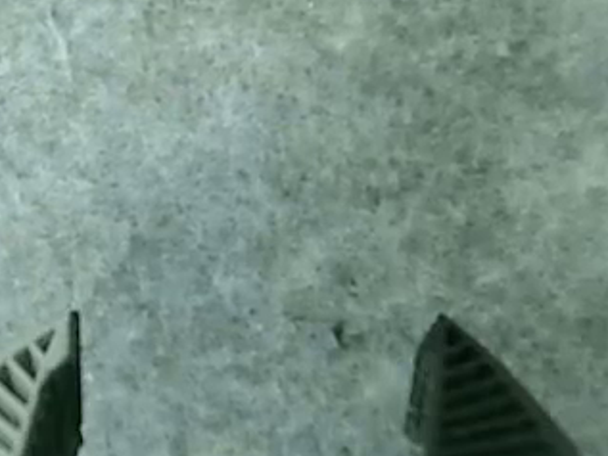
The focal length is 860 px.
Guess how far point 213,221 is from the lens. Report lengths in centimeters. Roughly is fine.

I'd say 15 centimeters.

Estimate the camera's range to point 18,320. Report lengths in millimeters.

Roughly 143 millimeters.

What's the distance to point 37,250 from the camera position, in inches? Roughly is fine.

Somewhere near 6 inches.

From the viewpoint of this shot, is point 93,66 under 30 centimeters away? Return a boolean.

true

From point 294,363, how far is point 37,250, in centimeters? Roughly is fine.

I'd say 5 centimeters.

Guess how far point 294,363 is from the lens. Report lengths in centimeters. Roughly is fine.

Its depth is about 15 centimeters.

